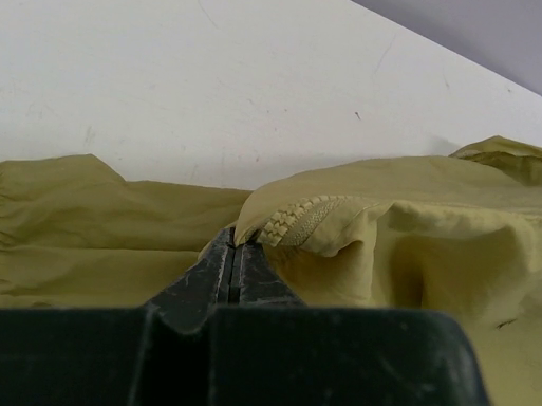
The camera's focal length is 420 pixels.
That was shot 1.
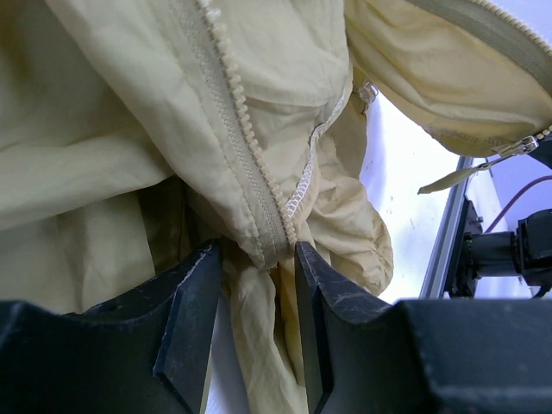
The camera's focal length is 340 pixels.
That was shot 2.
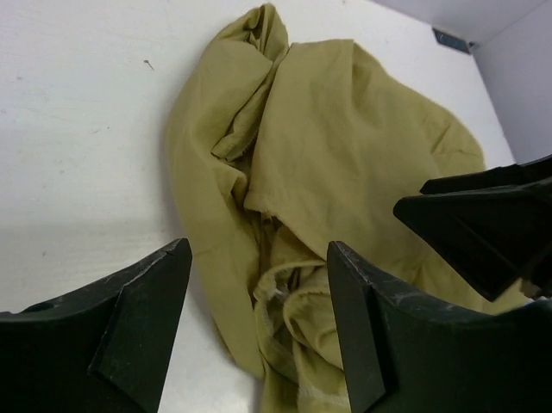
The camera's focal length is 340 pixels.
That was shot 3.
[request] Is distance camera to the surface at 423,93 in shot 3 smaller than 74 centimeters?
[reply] yes
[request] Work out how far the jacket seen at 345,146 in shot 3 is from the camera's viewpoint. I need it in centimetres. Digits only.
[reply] 27.5
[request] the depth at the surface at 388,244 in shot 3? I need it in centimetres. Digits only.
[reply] 27.6
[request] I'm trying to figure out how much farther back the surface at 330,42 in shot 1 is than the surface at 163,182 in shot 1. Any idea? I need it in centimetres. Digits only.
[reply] 15.3
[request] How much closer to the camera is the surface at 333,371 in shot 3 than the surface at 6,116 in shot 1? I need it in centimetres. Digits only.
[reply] 6.1
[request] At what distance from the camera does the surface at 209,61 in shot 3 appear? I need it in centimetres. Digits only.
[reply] 26.8
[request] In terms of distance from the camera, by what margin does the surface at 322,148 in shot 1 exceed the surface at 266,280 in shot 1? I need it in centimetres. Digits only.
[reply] 31.5
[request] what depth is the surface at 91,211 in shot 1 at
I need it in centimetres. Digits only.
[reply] 27.7
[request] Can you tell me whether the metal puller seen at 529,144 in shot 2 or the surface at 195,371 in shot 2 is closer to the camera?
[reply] surface at 195,371 in shot 2
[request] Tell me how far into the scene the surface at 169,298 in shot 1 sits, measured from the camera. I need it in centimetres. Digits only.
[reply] 8.7
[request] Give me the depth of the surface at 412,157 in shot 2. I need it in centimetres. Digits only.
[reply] 41.7
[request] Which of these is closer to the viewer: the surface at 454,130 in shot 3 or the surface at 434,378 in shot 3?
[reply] surface at 434,378 in shot 3
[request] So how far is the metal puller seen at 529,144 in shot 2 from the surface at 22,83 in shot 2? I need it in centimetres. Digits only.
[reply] 25.3
